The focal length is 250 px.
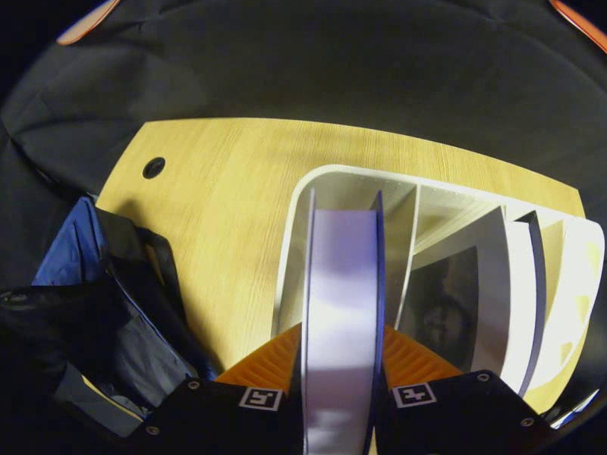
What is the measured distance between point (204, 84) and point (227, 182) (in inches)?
7.24

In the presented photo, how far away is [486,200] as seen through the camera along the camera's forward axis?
0.475ft

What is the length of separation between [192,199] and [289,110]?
0.765ft

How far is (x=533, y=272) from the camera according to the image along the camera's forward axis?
0.263ft

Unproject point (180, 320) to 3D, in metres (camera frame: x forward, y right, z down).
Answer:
(0.274, -0.167, 0.140)

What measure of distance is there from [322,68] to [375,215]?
0.25 m

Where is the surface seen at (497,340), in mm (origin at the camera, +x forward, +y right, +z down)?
(77, 92, 64)

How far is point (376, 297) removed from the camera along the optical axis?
109mm

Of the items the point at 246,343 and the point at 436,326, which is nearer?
the point at 436,326

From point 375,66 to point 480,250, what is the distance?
25.2cm

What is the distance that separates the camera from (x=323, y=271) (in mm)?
118

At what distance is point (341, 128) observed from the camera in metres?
0.39

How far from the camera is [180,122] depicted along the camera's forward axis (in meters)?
0.42

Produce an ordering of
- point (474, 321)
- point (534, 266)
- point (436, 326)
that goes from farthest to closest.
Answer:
point (436, 326) → point (474, 321) → point (534, 266)

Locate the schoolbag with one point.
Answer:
[99,310]

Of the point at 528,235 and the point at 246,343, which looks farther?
the point at 246,343

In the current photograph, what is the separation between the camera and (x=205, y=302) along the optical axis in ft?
1.01

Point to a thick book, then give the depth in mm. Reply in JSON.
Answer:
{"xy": [341, 325], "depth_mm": 105}

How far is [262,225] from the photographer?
0.34 meters

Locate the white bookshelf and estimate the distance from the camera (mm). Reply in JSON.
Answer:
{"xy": [441, 189], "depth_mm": 146}
